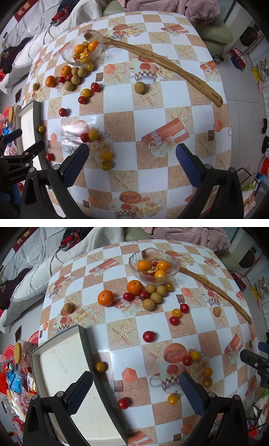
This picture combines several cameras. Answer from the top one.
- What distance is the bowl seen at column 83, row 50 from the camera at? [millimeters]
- 234 mm
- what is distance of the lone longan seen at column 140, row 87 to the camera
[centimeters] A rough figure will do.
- 21 cm
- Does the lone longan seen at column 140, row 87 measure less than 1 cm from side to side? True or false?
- false
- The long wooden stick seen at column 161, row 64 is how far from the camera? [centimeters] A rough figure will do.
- 22 cm
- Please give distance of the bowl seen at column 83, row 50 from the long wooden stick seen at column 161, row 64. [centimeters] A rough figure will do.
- 22 cm
